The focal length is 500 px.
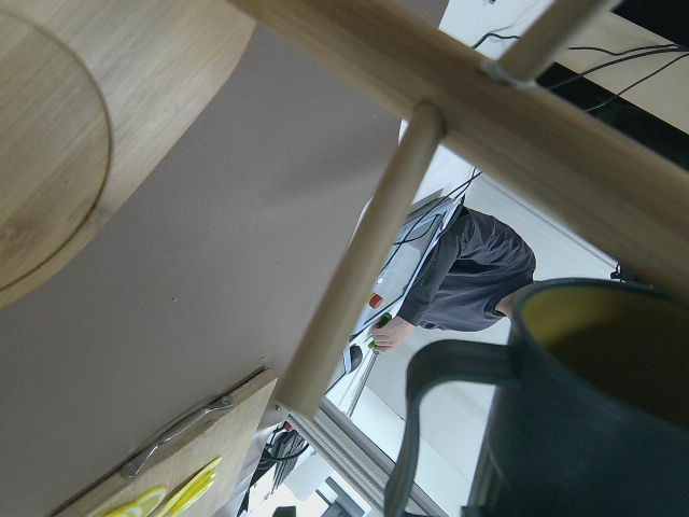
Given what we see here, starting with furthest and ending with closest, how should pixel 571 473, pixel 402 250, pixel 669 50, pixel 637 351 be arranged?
pixel 402 250 > pixel 669 50 > pixel 637 351 > pixel 571 473

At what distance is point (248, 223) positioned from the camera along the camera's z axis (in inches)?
13.22

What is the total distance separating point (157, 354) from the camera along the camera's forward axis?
35.4cm

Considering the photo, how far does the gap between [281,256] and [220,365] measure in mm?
123

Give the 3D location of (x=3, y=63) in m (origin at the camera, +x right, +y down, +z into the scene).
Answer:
(-0.106, -0.061, 0.154)

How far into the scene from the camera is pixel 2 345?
237 mm

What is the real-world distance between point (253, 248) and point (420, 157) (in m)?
0.253

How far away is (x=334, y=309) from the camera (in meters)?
0.109

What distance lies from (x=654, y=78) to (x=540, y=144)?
856 millimetres

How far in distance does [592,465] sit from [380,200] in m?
0.070

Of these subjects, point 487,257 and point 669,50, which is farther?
point 487,257

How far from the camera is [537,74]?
12.0 cm

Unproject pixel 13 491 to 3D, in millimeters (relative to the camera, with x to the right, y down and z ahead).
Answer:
(-215, 149, 322)

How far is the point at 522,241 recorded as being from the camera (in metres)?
1.473

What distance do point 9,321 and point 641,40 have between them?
0.873 metres

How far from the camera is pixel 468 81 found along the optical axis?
4.86 inches

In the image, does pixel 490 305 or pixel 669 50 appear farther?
pixel 490 305

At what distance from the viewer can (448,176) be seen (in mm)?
984

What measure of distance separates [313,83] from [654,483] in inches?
10.29

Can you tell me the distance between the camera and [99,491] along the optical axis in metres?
0.407

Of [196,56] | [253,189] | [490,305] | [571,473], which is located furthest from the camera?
[490,305]

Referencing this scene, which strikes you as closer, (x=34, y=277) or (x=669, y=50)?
(x=34, y=277)

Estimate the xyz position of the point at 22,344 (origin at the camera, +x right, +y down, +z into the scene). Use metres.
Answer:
(-0.160, 0.041, 0.247)
